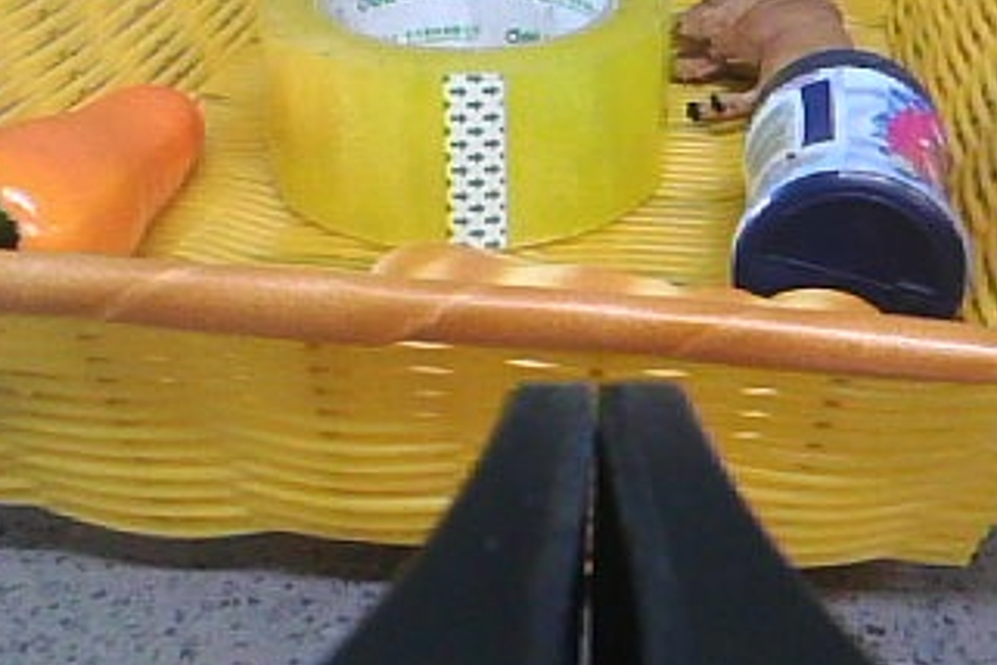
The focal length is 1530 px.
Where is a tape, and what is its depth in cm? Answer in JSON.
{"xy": [467, 82], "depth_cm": 35.0}
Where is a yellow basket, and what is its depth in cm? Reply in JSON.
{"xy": [262, 374], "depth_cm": 23.3}
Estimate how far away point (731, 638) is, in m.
0.077
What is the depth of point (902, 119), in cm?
33.4
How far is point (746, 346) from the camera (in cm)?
21.5
